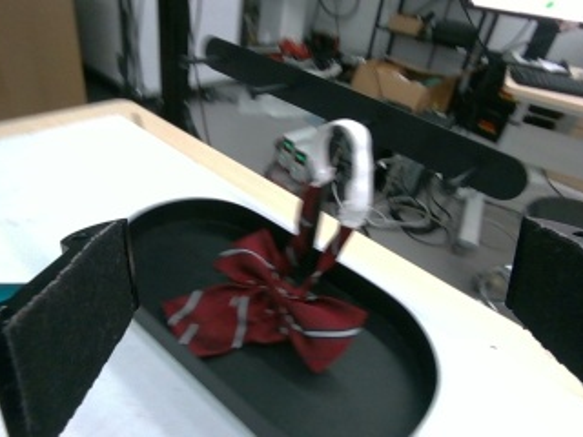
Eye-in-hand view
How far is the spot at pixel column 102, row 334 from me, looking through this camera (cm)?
7.7 centimetres from the camera.

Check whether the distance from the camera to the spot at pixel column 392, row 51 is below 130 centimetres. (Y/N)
N

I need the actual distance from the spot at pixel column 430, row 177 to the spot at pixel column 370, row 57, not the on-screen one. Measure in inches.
It comes to 64.9 inches.

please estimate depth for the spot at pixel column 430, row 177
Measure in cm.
Estimated at 181.8 centimetres.

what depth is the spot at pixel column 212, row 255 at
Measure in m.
Looks like 0.385 metres.

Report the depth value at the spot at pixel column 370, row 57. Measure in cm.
I'd estimate 307.9 centimetres.

